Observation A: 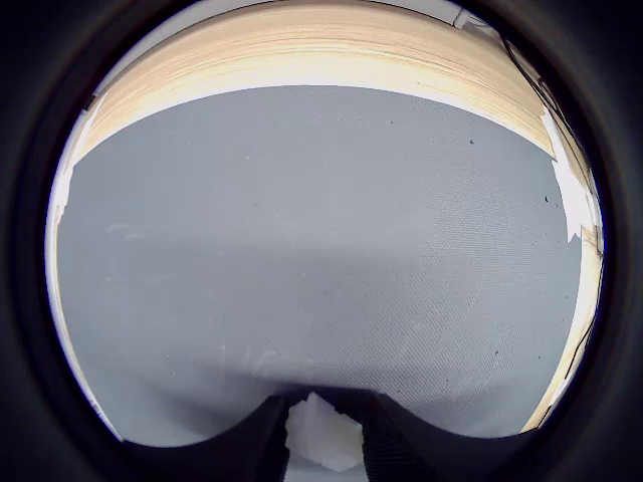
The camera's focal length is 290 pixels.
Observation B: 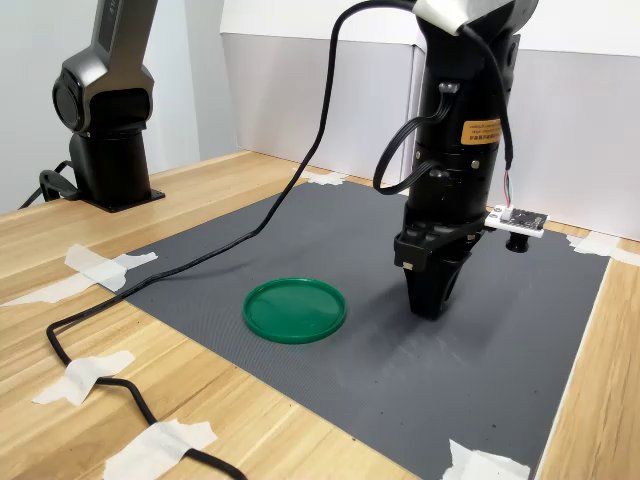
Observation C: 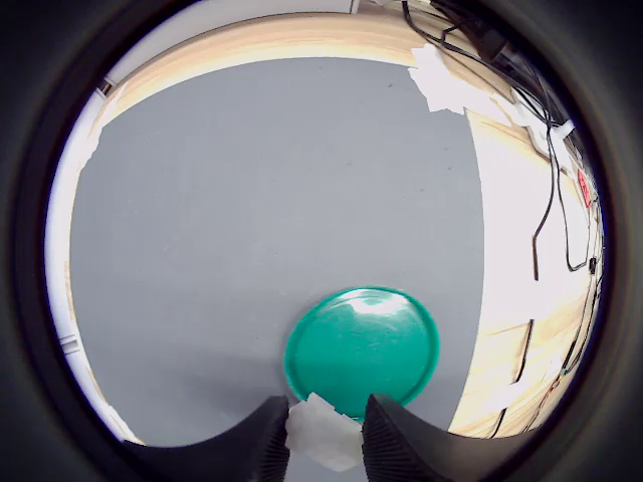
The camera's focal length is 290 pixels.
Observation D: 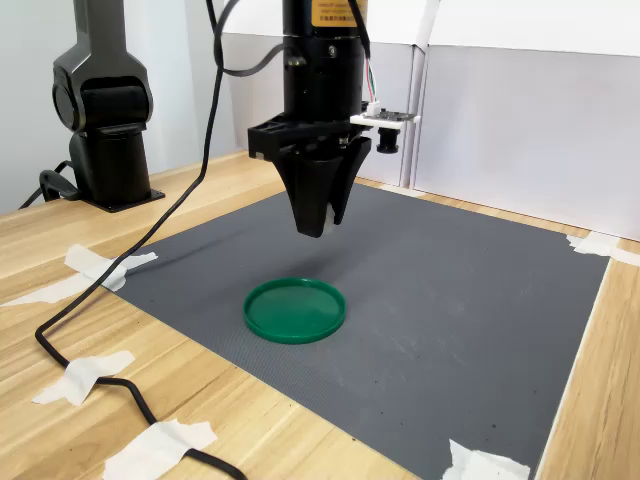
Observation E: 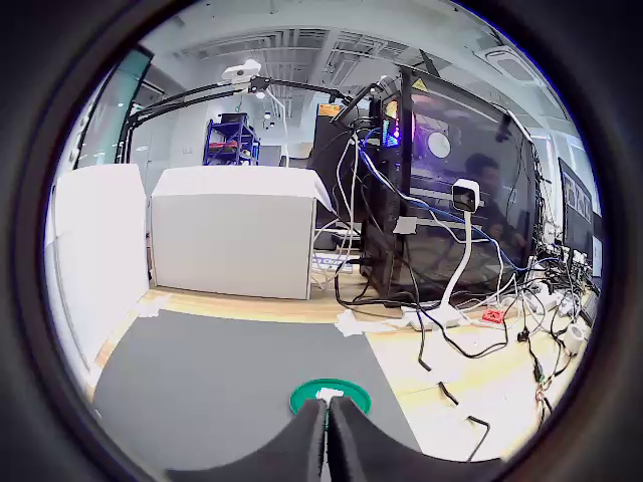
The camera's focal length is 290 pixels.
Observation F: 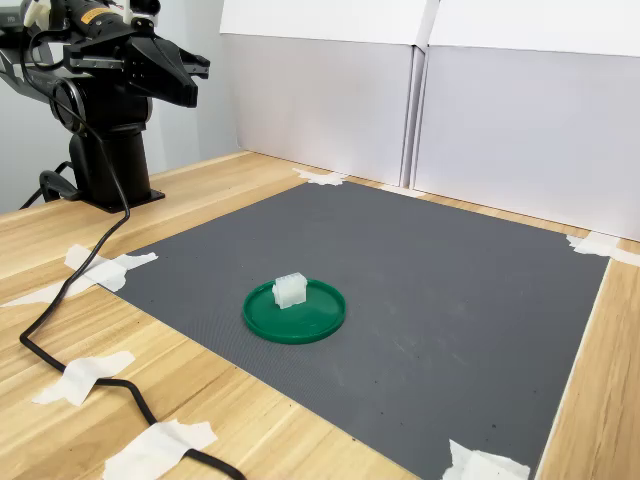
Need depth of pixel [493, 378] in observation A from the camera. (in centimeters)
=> Looks like 7.7 cm.
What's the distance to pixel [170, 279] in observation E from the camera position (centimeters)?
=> I'd say 50.1 cm.
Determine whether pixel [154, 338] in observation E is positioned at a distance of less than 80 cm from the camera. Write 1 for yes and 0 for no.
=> 1
